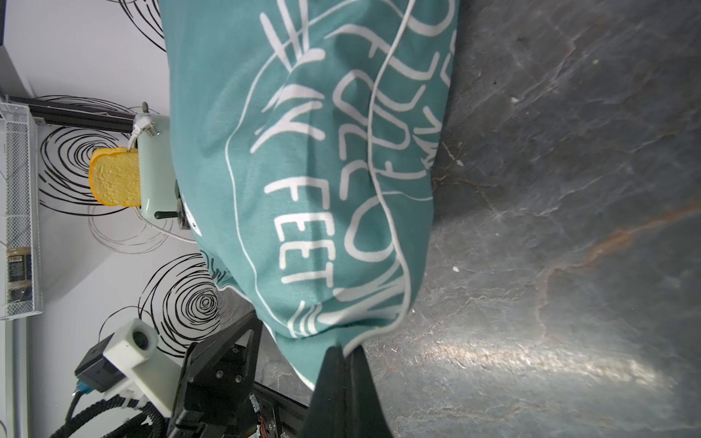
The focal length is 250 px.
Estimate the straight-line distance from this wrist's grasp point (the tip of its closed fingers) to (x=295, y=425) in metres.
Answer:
0.407

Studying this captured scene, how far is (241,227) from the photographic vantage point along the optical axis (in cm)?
10.8

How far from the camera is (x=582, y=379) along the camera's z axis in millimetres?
144

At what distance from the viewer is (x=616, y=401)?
0.134 metres

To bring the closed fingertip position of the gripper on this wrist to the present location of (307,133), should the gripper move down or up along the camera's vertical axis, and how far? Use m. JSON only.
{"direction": "up", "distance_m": 0.080}

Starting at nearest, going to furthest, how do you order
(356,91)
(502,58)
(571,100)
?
(356,91) < (571,100) < (502,58)

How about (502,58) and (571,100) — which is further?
(502,58)

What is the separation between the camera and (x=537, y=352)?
0.523 feet

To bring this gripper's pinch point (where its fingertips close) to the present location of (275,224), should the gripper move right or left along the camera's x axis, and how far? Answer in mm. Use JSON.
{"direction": "left", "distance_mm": 27}

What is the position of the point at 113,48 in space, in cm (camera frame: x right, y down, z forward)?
(-52.6, -36.1, 55.7)

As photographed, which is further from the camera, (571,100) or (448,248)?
(448,248)

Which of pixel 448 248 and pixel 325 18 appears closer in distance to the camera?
pixel 325 18

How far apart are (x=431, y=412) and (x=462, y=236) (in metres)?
0.150

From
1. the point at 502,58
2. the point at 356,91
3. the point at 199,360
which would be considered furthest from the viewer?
the point at 199,360

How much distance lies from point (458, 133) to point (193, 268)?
0.879 metres

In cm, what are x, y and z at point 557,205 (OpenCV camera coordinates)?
(13.0, -0.7, 15.0)

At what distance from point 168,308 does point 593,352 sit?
923mm

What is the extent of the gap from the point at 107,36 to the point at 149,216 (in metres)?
0.371

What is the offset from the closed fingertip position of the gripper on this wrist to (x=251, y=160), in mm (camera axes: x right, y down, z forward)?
(-38, -73, 4)

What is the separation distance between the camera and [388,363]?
0.251 metres

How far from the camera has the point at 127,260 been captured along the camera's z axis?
0.705 metres

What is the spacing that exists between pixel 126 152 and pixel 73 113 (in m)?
0.330

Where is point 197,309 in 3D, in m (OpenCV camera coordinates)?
(-0.476, 0.273, 0.793)

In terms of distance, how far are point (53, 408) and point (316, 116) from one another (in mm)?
916

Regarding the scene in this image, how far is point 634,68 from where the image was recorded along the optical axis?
0.126 meters

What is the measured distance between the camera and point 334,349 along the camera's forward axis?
0.266ft

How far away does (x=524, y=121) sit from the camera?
6.32 inches
